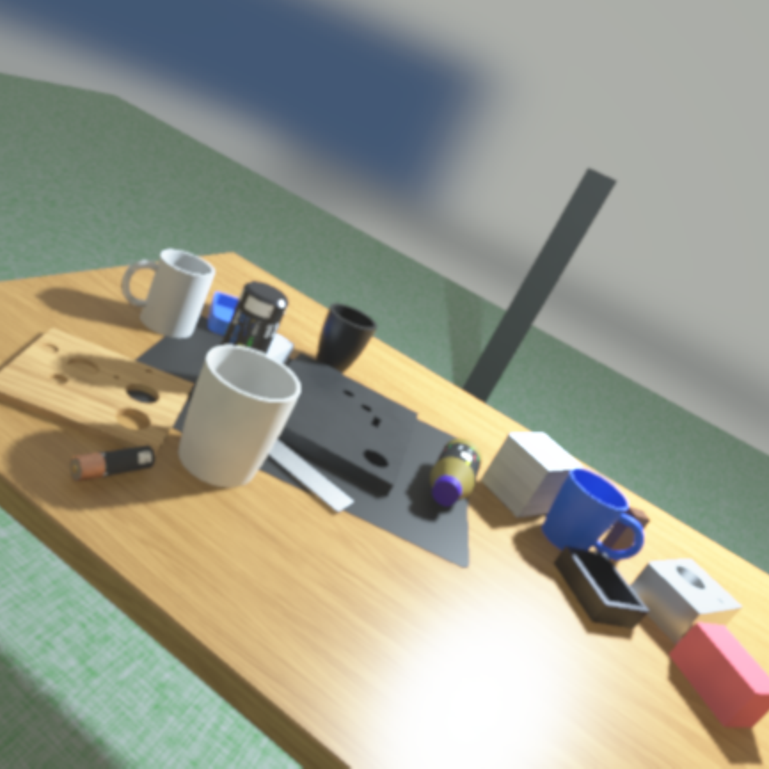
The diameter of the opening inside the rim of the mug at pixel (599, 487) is 0.068 meters.
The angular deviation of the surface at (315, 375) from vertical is 90°.
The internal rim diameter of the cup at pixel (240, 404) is 0.086 meters.
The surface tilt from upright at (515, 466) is 0°.
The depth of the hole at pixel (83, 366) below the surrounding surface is 0.006 meters.
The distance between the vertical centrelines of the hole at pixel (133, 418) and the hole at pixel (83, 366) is 0.091 meters.
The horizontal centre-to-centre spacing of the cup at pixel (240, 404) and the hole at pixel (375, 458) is 0.186 meters.
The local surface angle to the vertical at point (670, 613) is 0°.
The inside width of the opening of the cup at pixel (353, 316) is 0.062 meters.
